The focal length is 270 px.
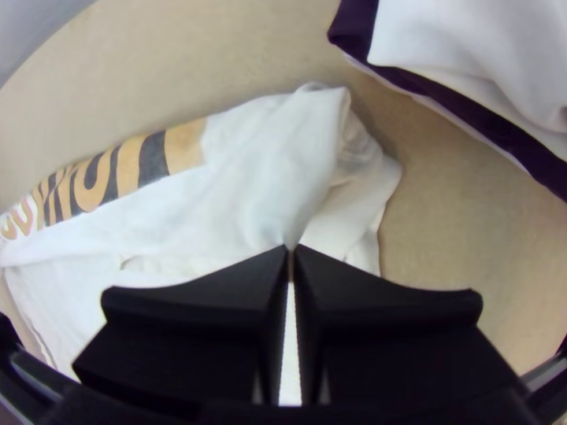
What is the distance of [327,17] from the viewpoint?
15.0 centimetres

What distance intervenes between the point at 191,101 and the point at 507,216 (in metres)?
0.260

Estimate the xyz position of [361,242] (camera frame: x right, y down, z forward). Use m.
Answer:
(0.050, 0.020, 0.170)

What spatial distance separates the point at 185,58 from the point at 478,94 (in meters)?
0.193

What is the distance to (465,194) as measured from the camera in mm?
162

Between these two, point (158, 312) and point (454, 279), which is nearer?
point (158, 312)

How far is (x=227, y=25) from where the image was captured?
0.162 meters

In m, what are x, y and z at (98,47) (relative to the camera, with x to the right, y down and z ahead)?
(-0.186, -0.153, 0.181)

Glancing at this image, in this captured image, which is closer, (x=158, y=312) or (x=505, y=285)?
(x=158, y=312)

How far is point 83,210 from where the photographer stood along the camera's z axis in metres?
0.193

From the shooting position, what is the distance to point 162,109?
183 mm

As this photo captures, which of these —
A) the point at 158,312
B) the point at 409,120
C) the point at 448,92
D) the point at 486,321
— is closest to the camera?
the point at 158,312

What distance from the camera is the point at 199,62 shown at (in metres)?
0.171

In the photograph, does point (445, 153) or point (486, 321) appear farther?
point (486, 321)

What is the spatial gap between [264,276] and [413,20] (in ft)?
0.287

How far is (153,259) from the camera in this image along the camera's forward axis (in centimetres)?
19.6

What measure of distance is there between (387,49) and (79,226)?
0.267 metres

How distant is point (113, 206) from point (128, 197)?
0.021 m

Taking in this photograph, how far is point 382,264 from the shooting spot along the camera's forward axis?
0.182 m

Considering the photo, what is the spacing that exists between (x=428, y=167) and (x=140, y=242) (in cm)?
21.7

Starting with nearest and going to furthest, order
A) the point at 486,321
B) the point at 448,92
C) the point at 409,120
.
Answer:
the point at 448,92
the point at 409,120
the point at 486,321

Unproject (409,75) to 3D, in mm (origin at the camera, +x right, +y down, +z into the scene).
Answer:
(54, -57, 95)

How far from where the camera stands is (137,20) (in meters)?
0.170
